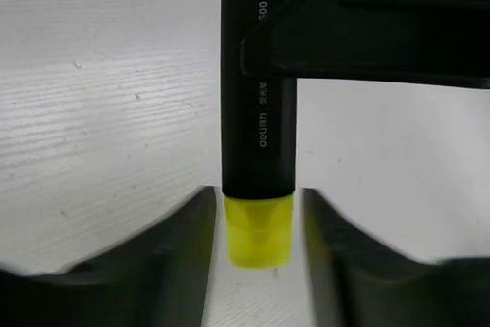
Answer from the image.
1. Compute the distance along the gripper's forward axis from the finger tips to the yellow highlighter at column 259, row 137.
~8 mm
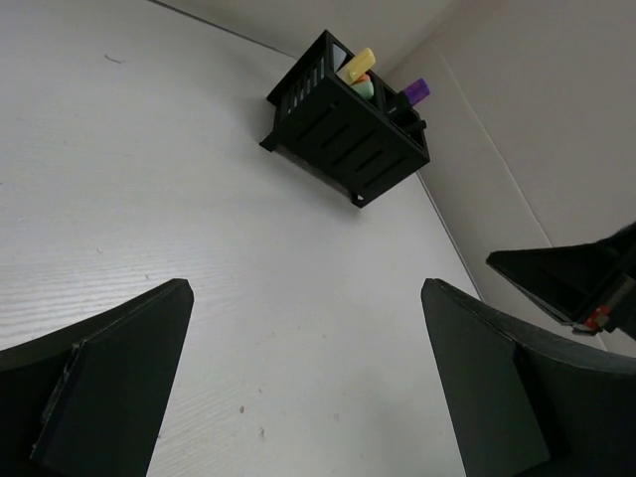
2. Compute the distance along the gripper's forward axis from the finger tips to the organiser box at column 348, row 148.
~330 mm
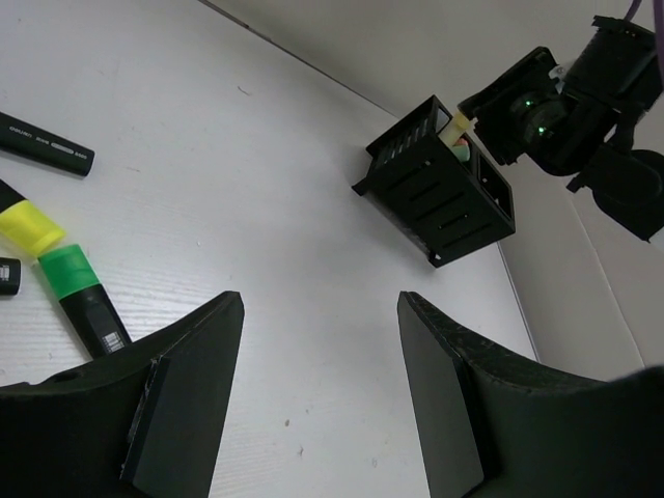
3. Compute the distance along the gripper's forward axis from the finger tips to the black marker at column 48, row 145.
~161 mm
